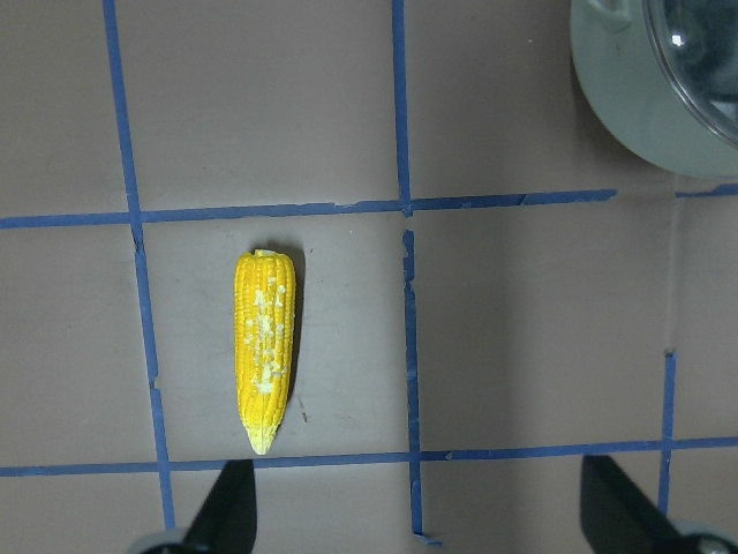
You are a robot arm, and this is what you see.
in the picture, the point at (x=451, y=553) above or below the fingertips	below
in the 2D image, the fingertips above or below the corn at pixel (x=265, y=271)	below
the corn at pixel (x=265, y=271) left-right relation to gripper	left
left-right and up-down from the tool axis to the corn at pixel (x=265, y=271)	left 10.2 centimeters; up 3.2 centimeters
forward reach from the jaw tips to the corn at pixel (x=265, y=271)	28.4 centimeters
